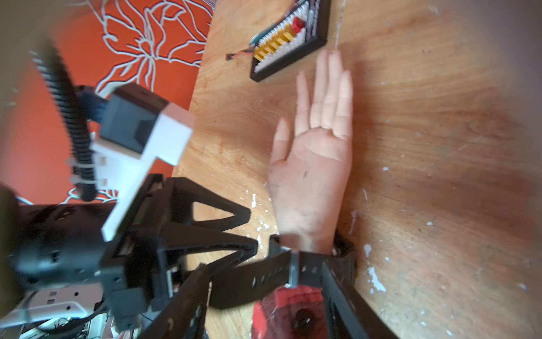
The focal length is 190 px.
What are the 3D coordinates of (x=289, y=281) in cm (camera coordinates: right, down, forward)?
(1.7, 7.5, 13.1)

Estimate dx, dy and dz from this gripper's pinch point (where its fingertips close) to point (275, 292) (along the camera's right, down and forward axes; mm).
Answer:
(7, 34, 41)

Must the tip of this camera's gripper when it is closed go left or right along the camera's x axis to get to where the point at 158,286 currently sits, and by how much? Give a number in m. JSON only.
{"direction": "left", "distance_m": 0.074}

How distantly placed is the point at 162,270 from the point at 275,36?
307 millimetres

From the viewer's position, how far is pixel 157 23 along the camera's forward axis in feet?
1.990

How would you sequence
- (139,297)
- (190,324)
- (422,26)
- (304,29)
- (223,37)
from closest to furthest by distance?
(190,324)
(139,297)
(422,26)
(304,29)
(223,37)

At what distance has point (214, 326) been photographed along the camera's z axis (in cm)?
31.0

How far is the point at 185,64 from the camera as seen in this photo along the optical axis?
0.670 metres

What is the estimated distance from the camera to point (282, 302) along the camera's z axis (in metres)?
0.133

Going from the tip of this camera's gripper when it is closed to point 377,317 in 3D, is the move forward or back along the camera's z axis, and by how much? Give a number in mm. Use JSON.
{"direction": "back", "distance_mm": 33}

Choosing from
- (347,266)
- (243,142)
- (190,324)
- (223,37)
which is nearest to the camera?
(190,324)

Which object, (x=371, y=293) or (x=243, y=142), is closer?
(x=371, y=293)

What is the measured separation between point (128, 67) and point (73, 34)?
0.132m

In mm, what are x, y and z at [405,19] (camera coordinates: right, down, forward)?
(129, -124, 173)

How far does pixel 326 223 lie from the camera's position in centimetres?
15.3

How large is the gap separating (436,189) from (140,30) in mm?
791

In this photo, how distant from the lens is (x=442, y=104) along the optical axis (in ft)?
0.465

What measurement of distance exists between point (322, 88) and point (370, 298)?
0.181m

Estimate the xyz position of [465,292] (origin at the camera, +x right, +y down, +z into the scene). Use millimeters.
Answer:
(123, 73, 117)

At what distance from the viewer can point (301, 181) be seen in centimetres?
17.3

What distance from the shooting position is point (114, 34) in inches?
21.84

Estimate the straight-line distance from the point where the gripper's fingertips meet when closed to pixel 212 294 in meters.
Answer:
0.029

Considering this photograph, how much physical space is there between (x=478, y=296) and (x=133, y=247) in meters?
0.214

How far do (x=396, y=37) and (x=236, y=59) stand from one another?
1.138 feet

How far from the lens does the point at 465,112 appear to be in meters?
0.132

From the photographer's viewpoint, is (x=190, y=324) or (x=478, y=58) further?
(x=478, y=58)
